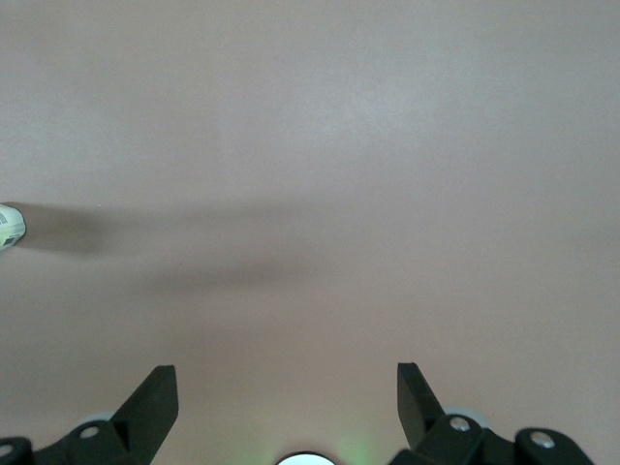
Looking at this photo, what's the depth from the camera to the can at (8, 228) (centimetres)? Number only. 56.6
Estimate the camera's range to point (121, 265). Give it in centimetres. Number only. 62.3
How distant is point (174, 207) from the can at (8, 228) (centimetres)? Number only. 24.7
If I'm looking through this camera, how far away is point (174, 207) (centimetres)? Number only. 60.4
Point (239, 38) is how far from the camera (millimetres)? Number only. 551
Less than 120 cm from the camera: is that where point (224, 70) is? Yep
